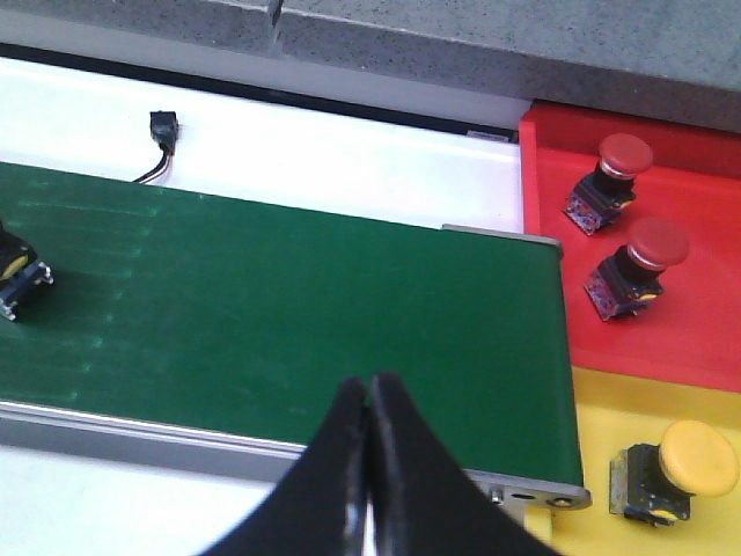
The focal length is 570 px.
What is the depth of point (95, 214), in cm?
34.3
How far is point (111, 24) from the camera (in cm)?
46.9
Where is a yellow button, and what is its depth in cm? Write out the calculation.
Pixel: (698, 460)
Edges: (699, 422), (699, 494)
Span in pixels = 494 − 422 = 72 px
Actual span ≈ 3.6 cm
Depth = focal length × actual span / span in pixels = 570 × 3.6 / 72 = 28.5 cm
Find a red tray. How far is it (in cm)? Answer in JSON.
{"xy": [686, 338], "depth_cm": 41.0}
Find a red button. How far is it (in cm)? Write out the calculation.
Pixel: (623, 151)
Edges: (608, 136), (644, 171)
Span in pixels = √((644 − 608)² + (171 − 136)²) = 50 px
Actual span ≈ 3.6 cm
Depth = focal length × actual span / span in pixels = 570 × 3.6 / 50 = 41.0 cm
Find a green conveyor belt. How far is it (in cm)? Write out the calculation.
Pixel: (206, 312)
Edges: (50, 288), (568, 365)
Span in pixels = √((568 − 50)² + (365 − 288)²) = 524 px
Actual span ≈ 28.7 cm
Depth = focal length × actual span / span in pixels = 570 × 28.7 / 524 = 31.2 cm
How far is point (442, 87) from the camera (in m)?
0.49
